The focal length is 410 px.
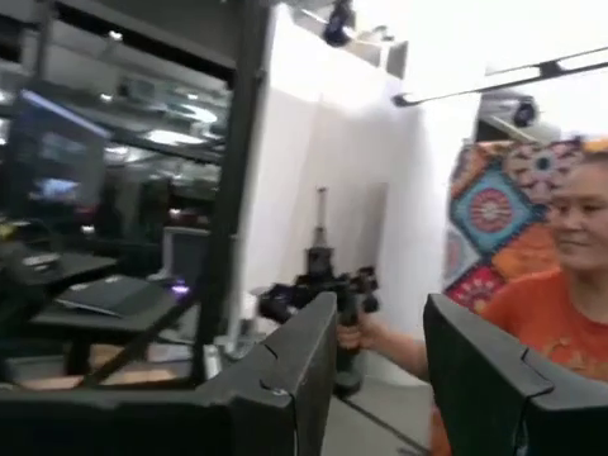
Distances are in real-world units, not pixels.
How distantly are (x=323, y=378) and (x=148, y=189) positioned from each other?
3.733 metres

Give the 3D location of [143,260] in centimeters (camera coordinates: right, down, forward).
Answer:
(-133.2, 27.2, 356.2)

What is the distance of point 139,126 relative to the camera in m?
3.510

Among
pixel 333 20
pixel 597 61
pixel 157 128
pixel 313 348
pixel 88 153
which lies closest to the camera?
pixel 313 348

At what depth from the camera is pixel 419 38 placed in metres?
2.990

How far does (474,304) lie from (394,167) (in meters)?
1.932

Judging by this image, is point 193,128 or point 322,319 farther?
point 193,128

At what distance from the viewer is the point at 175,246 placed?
235.4cm

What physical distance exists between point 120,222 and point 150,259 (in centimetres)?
37.7

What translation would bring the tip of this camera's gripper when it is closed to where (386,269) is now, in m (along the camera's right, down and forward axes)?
(0.725, 0.348, 3.508)

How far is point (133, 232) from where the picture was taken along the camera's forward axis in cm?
353.3

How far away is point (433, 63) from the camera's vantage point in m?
2.968

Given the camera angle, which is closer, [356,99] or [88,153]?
[88,153]

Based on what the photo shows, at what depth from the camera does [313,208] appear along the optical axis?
377.4 centimetres

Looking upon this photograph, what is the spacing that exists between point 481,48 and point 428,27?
1.453 feet

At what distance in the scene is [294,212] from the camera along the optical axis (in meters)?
3.681

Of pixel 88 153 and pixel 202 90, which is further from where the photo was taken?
pixel 202 90

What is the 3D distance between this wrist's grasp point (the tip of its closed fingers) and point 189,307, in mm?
803

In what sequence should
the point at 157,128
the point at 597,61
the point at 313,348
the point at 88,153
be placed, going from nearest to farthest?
the point at 313,348 → the point at 88,153 → the point at 597,61 → the point at 157,128

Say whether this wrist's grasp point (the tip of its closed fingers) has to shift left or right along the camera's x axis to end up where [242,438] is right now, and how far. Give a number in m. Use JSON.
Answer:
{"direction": "left", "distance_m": 0.026}

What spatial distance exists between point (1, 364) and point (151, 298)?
610 mm

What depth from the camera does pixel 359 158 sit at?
3.751 meters

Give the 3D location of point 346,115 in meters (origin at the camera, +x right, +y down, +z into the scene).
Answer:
(0.386, -1.003, 3.671)

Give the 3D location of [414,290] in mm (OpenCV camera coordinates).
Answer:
(923, 521, 3338)

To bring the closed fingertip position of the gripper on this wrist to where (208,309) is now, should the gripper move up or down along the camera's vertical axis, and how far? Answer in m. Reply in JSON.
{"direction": "down", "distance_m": 0.145}

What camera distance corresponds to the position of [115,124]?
3.431 meters

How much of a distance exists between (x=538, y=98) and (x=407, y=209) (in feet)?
5.416
